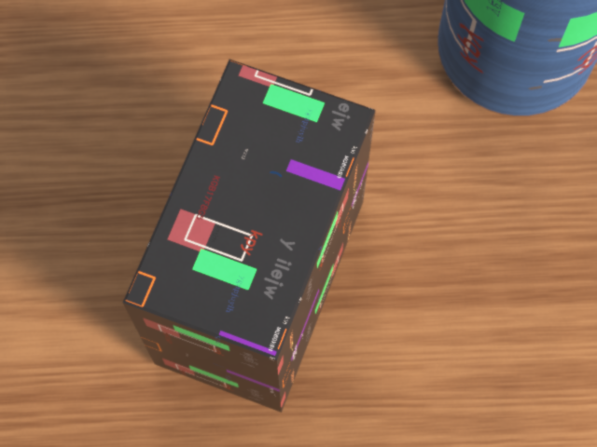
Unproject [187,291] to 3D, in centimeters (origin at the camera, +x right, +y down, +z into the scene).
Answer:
(-2.9, 1.7, 33.7)

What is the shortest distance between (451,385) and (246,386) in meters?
0.067

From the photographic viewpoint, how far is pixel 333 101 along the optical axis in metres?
0.353

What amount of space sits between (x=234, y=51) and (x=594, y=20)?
12.9 centimetres

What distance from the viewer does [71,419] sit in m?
0.405

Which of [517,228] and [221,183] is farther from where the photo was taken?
[517,228]

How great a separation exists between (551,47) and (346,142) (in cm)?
7.6

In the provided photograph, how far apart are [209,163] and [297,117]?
2.7 cm

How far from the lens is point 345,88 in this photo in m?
0.440

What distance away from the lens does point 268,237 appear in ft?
1.119

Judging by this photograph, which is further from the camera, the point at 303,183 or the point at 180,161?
the point at 180,161

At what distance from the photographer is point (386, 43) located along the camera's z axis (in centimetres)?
44.5

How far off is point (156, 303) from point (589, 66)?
0.542ft

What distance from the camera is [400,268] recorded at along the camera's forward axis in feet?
1.378

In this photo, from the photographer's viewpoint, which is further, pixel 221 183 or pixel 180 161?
pixel 180 161

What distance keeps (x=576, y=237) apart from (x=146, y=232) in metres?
0.139

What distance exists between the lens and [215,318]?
0.334 meters

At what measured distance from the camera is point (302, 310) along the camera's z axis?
13.88 inches

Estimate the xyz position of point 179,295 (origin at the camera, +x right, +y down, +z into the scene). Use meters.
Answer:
(-0.031, 0.019, 0.336)

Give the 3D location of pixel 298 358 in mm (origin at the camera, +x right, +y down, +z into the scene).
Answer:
(0, 41, 396)

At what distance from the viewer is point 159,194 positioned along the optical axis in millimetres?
428
